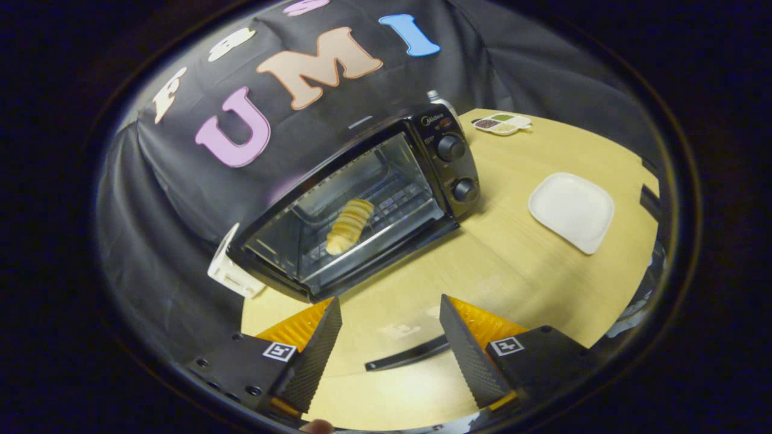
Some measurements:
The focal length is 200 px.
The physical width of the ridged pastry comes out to 41 mm.
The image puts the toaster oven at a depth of 285 mm.
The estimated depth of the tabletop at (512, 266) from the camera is 215 mm.
